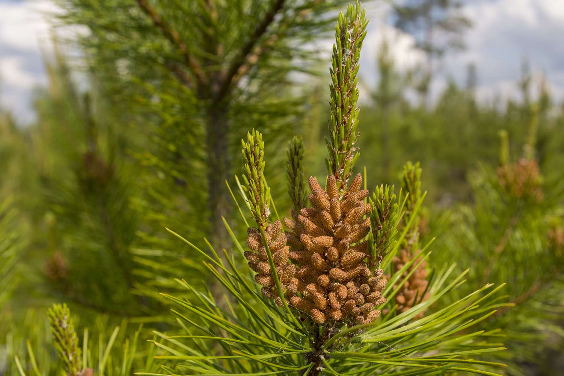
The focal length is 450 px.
distance camera pixel (328,196)
Use cm.
22.1 cm
Find the depth of pixel (336,154). Use cm.
21.3 cm
How far is the pine twig @ (296,173) from where the picture was taken (cm)?
22.6 cm
Range to the brown pollen cone @ (335,256) (cm)?
21.6 cm
Estimate the camera's range to the pine branch @ (255,178). Use cm.
20.1 cm
Measure how far pixel (336,154) and the pine twig @ (296,173) are from each other. Use cm.
2.4 cm
Camera-to-pixel (338,245) range (cm)?
22.0 cm
Depth estimate for pixel (385,236), please. Use cm.
20.5 cm
